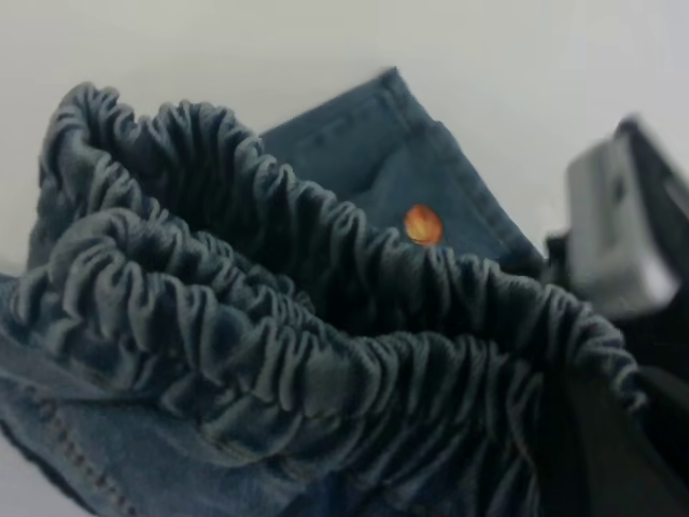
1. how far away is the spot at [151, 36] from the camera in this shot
~36.0 centimeters
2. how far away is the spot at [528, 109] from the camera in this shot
~46.7 centimeters
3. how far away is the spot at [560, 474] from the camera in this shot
~9.1 centimeters
